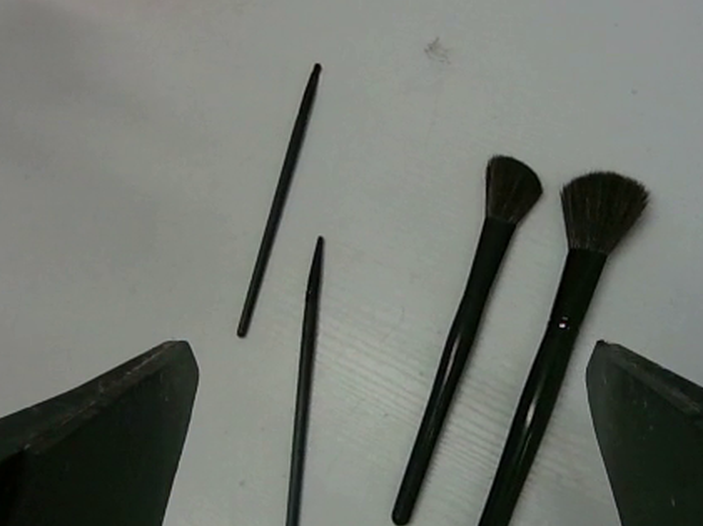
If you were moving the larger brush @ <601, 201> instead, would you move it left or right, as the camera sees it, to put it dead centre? Left
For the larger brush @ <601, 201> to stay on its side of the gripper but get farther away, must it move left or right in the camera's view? Right
